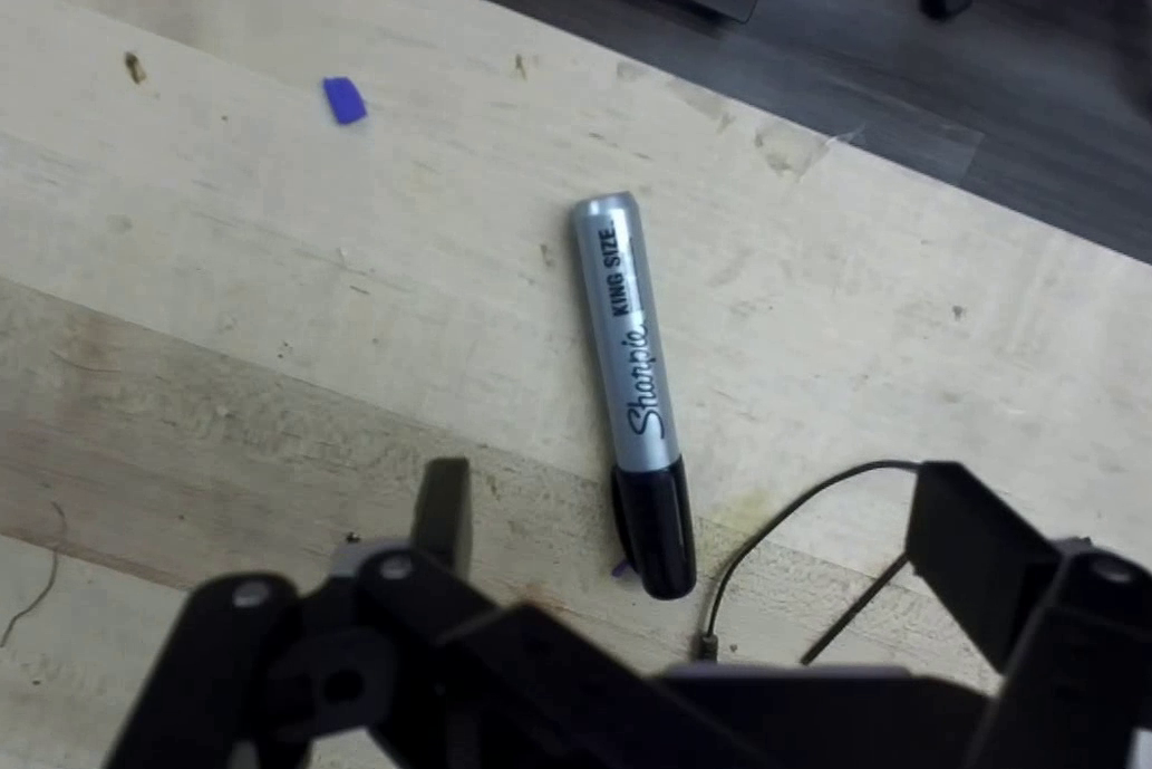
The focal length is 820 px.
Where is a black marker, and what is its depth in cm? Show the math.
Location: (636, 396)
Edge pixels: (603, 196), (666, 599)
Size in pixels = √((666 − 603)² + (599 − 196)²) = 408 px
Real size ≈ 13.8 cm
Distance from the camera = focal length × real size ÷ size in pixels = 820 × 13.8 ÷ 408 = 27.7 cm
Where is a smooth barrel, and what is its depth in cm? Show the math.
Location: (626, 335)
Edge pixels: (603, 196), (666, 599)
Size in pixels = √((666 − 603)² + (599 − 196)²) = 408 px
Real size ≈ 13.8 cm
Distance from the camera = focal length × real size ÷ size in pixels = 820 × 13.8 ÷ 408 = 27.7 cm
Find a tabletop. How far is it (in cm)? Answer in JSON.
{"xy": [212, 247], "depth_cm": 27.1}
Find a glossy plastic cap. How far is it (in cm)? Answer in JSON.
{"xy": [655, 529], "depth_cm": 27.7}
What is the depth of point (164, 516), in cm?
29.6
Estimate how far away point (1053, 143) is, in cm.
99.4
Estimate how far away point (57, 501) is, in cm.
29.5
